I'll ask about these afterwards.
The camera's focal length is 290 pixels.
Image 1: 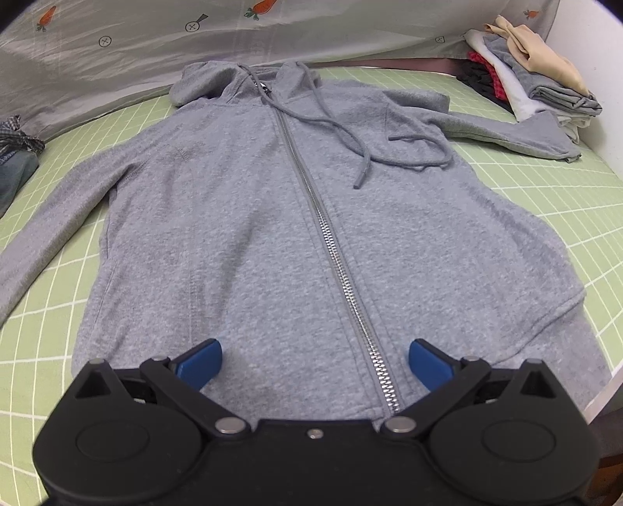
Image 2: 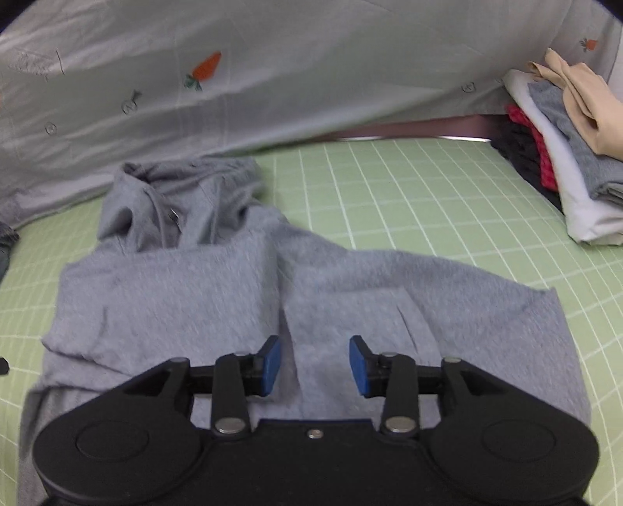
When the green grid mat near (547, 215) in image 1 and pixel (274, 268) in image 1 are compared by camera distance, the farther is the green grid mat near (547, 215) in image 1.
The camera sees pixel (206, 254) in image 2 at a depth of 245 millimetres.
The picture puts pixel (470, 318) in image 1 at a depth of 157 millimetres.
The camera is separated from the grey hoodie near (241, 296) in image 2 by 207 millimetres.
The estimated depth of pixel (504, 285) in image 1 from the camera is 171 millimetres.
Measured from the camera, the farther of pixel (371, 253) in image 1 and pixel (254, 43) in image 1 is pixel (254, 43) in image 1.
